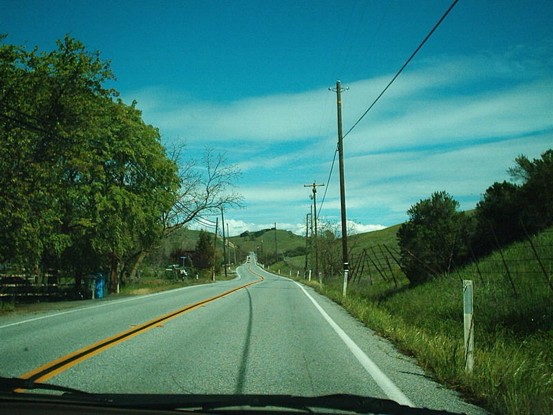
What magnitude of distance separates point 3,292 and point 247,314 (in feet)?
51.4

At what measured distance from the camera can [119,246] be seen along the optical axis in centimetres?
2425

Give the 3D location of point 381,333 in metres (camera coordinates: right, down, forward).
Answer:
(2.17, 2.58, 10.25)

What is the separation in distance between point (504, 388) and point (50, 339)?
25.4ft

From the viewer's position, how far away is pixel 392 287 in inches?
976

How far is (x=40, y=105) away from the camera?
746 inches

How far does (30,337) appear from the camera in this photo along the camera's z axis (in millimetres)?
9539

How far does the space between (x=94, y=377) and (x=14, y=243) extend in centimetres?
1346

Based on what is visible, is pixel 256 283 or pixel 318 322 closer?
pixel 318 322

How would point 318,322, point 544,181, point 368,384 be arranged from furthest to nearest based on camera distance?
1. point 544,181
2. point 318,322
3. point 368,384

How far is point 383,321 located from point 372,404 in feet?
24.6

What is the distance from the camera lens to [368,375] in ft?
20.9

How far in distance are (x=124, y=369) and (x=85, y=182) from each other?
64.4 feet

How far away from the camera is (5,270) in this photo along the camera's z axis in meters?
29.1

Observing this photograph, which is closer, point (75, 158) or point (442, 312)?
point (442, 312)

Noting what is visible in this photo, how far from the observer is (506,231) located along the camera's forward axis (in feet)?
76.7

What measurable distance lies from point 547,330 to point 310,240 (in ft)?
161

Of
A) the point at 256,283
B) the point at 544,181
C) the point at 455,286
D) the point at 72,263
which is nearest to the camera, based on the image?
the point at 455,286

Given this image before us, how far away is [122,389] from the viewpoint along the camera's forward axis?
5539 millimetres

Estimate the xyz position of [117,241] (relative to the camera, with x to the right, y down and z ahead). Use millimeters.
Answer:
(-7742, 1629, 24203)

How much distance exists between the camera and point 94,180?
25422mm

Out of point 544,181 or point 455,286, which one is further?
point 544,181

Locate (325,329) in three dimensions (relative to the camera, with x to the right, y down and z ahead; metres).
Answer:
(1.08, 2.67, 10.89)
